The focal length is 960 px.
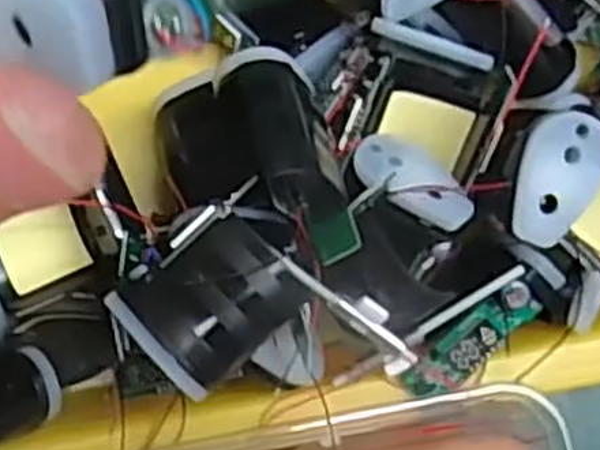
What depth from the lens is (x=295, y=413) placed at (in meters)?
0.273

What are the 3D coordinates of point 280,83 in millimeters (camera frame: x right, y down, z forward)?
(-5, -37, 254)

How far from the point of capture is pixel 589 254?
0.909 ft

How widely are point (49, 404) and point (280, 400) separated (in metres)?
0.064

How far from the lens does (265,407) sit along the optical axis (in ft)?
0.893

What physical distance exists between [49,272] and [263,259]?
0.071 metres

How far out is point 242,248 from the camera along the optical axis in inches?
9.61

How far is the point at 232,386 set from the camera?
0.893ft

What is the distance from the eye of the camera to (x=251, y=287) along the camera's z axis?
0.242 m

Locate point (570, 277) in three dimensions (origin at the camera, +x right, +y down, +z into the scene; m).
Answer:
(0.074, 0.014, 0.282)

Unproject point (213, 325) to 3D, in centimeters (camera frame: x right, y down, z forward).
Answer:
(-2.2, 2.5, 24.1)

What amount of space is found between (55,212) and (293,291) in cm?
8.0

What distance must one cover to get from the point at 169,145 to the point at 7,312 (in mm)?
69

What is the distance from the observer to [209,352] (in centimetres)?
24.1

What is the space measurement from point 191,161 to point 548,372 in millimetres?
122

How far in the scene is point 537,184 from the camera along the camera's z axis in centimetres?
26.4

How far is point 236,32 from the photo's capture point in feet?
0.972
